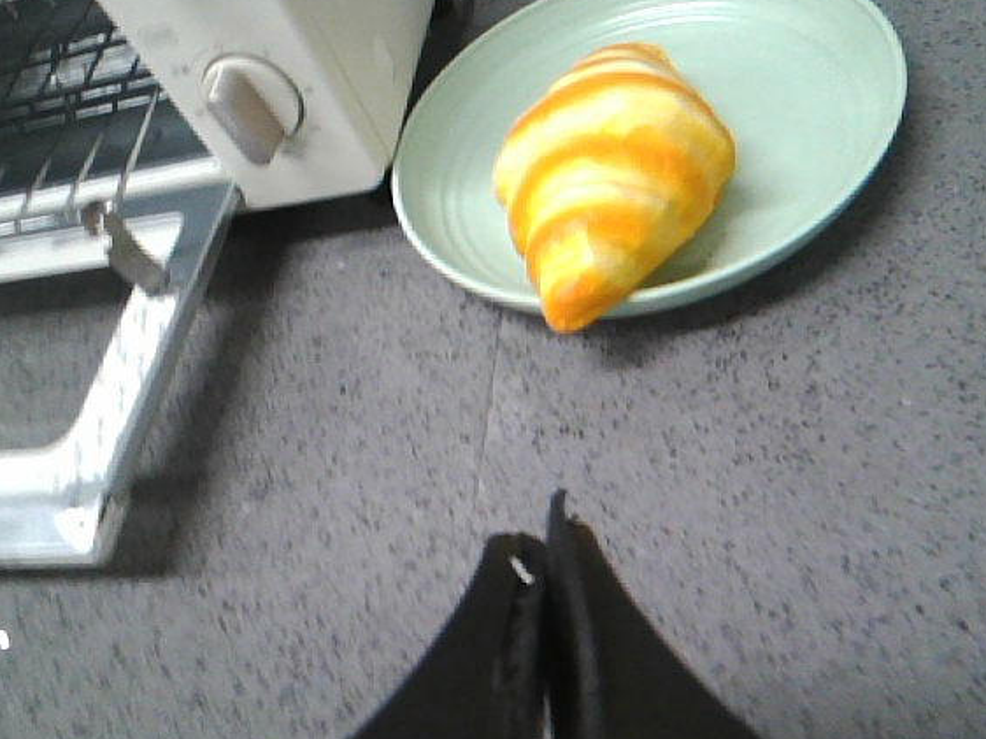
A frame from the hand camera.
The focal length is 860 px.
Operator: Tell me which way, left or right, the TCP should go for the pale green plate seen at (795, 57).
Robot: Right, judging by the image.
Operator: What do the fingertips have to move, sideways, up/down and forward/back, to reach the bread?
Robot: Move the gripper 22 mm right, 32 mm up and 176 mm forward.
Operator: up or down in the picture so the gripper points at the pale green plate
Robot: The answer is up.
